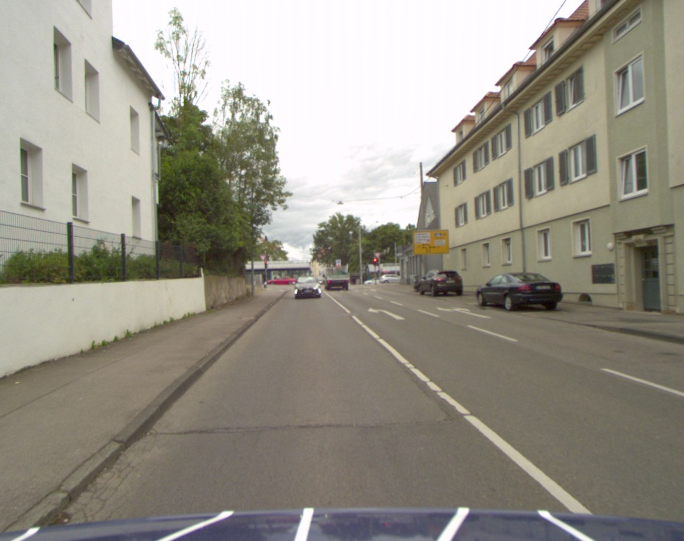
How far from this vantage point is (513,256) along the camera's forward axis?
2481 cm

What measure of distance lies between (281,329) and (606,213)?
40.5 ft

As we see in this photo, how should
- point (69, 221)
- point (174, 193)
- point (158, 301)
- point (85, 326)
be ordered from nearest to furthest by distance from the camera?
point (85, 326) → point (69, 221) → point (158, 301) → point (174, 193)

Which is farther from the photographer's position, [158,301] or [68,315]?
[158,301]

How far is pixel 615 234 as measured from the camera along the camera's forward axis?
16.3 meters

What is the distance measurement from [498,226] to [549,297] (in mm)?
10202

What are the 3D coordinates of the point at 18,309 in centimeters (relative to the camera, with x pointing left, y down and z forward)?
(491, 58, 655)

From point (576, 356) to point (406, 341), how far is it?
384cm

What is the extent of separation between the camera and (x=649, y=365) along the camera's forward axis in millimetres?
8754

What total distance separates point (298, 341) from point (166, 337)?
11.1ft

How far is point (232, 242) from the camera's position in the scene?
2127 centimetres

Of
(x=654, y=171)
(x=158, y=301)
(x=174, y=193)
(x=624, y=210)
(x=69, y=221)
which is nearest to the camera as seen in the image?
(x=69, y=221)

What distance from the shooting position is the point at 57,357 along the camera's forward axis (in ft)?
24.6

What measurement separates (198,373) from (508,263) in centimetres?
2169

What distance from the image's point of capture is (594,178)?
17.6m

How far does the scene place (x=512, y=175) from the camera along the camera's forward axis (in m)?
24.5

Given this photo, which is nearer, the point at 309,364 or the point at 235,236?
the point at 309,364

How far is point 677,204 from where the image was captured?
13980 mm

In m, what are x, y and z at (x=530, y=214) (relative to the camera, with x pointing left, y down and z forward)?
(-8.81, -2.65, 22.61)

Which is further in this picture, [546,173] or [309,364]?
[546,173]

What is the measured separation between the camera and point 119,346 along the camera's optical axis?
9.76 metres

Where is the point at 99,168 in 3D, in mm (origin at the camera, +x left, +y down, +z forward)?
(6684, -2778, 12123)

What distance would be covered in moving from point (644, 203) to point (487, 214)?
13.0 m
